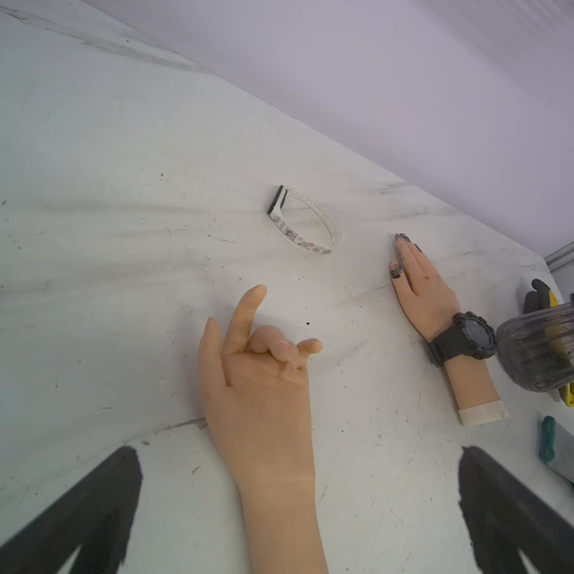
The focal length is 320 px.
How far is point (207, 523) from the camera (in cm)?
21.5
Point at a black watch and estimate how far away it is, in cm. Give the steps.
Location: (468, 337)
Opposite edges: (431, 342), (494, 332)
Span in the image = √((494 - 431)² + (342 - 332)²) = 64 px
Real span ≈ 7.2 cm
Distance = focal length × real span / span in the image = 320 × 7.2 / 64 = 36.0 cm
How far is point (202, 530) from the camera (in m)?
0.211
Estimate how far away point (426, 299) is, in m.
0.402
